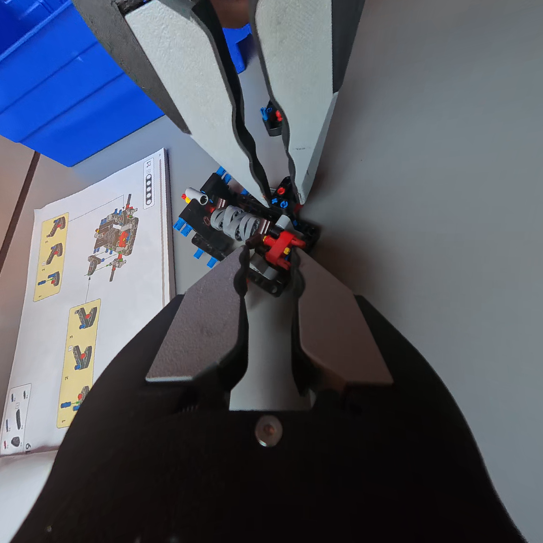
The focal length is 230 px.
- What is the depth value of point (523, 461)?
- 101 millimeters.
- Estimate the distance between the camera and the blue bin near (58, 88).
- 219 millimeters.
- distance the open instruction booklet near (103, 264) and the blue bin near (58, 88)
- 174 millimeters.
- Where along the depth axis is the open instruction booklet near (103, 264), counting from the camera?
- 224 millimeters.
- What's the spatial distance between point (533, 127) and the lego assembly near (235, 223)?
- 190 millimeters.
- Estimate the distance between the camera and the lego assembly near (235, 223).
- 152 millimeters.
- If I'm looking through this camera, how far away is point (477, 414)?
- 110 millimeters.
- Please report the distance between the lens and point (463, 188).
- 140 millimeters.
